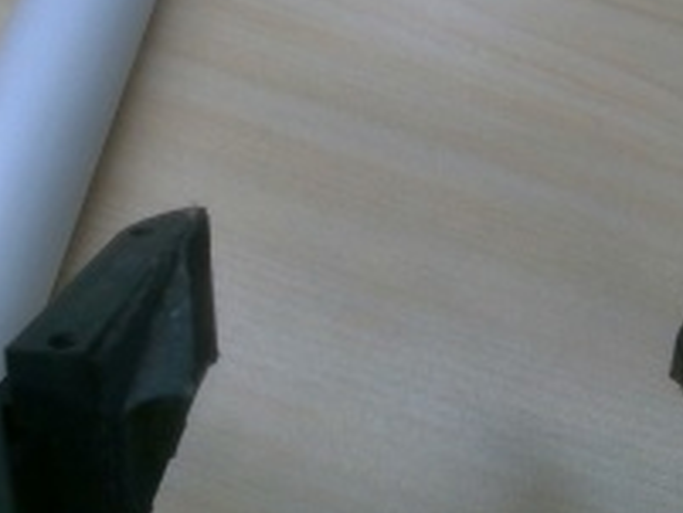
camera range to the stick seen at x=18, y=161: 14.1 centimeters
camera range to point x=541, y=18: 18.7 centimeters
camera range to point x=406, y=324: 15.0 centimeters
camera range to point x=117, y=443: 7.0 centimeters
camera range to point x=338, y=467: 13.9 centimeters
camera range to point x=521, y=73: 17.9 centimeters
camera range to point x=137, y=297: 7.5 centimeters
